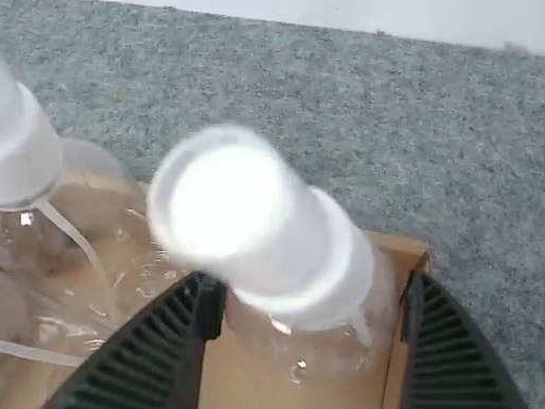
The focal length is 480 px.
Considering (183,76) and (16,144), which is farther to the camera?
(183,76)

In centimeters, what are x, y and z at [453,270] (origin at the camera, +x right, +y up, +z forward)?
(7.7, -2.8, 20.4)

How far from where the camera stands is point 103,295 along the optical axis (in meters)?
0.206

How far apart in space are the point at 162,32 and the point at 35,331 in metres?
0.185

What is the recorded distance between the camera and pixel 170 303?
0.363 ft

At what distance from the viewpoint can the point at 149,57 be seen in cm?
28.7

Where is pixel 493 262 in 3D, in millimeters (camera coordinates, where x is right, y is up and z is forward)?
(94, -25, 204)

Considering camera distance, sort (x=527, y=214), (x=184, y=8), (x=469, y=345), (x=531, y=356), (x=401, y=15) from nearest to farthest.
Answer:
(x=469, y=345)
(x=531, y=356)
(x=527, y=214)
(x=401, y=15)
(x=184, y=8)

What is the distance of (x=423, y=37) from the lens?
264 mm

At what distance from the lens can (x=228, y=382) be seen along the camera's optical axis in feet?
0.628

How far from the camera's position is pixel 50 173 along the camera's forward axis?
11.6cm

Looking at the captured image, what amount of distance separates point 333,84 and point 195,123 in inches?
3.11

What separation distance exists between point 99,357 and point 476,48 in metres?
0.252

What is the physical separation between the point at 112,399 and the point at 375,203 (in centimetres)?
16.4

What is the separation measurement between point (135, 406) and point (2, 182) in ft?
0.185

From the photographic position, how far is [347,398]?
184 mm

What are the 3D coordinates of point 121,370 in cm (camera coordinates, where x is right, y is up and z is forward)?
(-2.9, -3.1, 9.2)

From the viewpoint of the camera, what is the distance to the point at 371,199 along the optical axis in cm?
22.7

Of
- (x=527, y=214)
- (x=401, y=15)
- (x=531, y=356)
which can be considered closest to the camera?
(x=531, y=356)

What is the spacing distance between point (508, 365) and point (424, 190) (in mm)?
82

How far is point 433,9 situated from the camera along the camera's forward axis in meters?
0.245

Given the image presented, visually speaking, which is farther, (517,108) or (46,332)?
(517,108)

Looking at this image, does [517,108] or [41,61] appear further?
[41,61]
